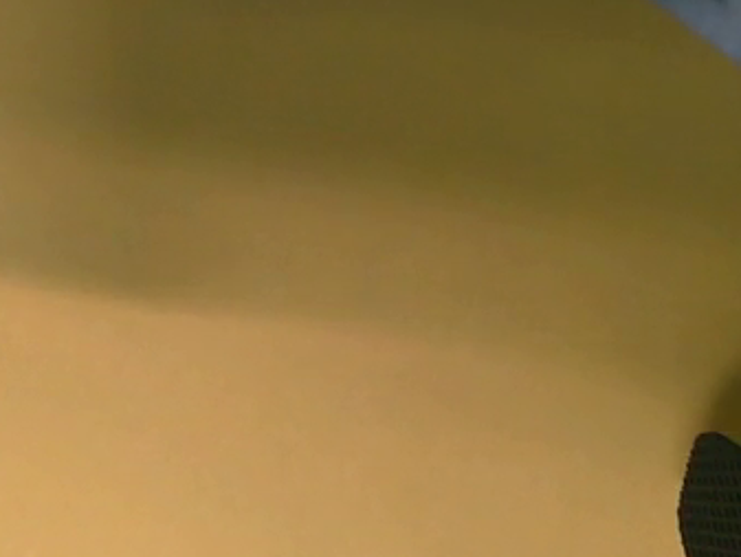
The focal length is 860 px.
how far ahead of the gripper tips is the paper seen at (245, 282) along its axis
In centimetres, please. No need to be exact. Approx. 2 centimetres
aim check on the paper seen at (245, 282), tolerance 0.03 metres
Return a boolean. True
